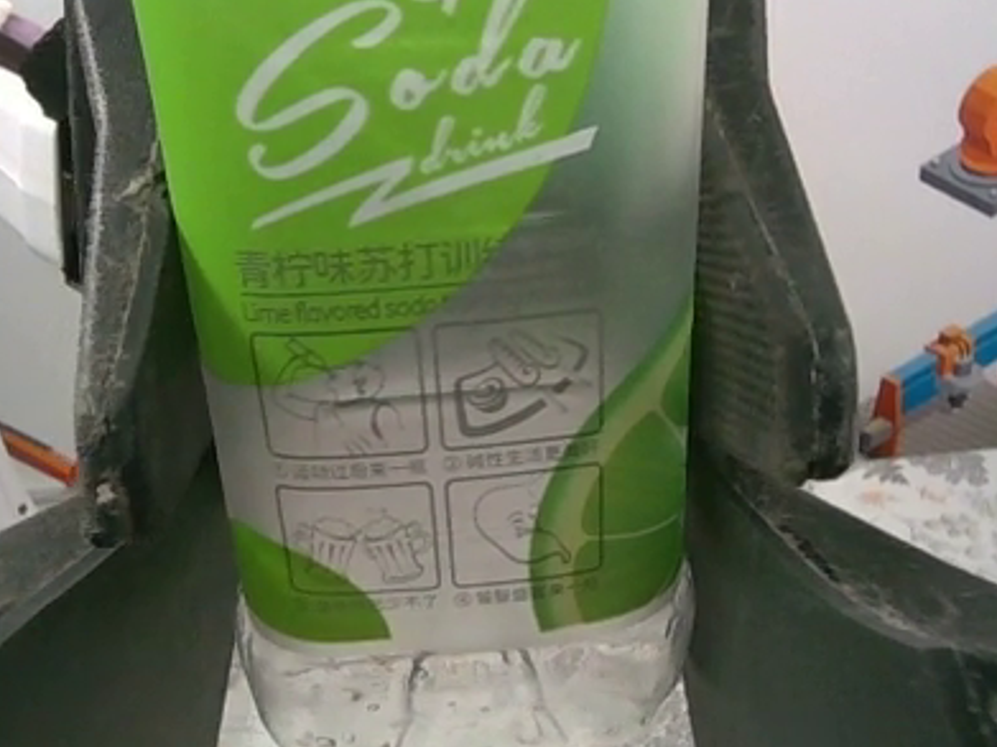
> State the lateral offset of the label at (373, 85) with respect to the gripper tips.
0.6cm left
